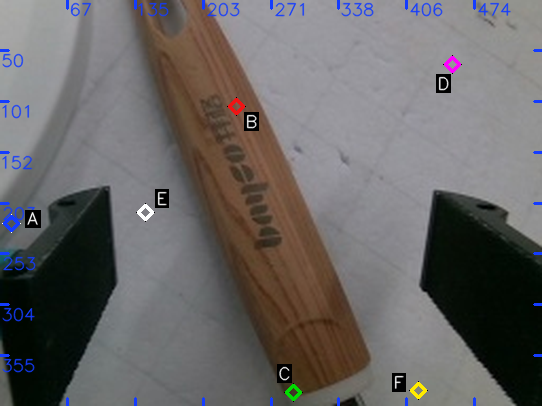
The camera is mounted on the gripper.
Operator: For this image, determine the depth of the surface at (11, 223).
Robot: 10.9 cm.
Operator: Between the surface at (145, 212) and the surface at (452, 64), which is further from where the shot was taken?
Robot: The surface at (452, 64).
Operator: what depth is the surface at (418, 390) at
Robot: 12.7 cm.
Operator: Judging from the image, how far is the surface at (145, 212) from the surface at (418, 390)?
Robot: 8.7 cm.
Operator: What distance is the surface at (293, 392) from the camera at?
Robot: 10.1 cm.
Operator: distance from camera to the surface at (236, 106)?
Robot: 11.0 cm.
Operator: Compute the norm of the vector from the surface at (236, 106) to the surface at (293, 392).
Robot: 6.6 cm.
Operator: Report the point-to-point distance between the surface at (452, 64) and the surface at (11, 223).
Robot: 13.8 cm.
